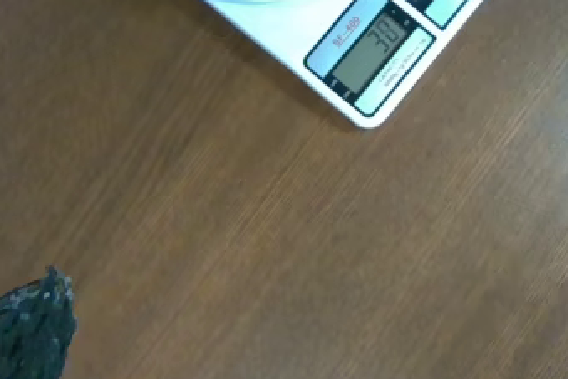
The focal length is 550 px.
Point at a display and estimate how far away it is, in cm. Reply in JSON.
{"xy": [384, 37], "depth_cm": 34.3}
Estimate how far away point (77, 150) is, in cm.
35.7
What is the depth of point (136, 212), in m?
0.350
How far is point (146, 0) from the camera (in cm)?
37.1
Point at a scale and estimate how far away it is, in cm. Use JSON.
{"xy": [354, 14], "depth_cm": 34.2}
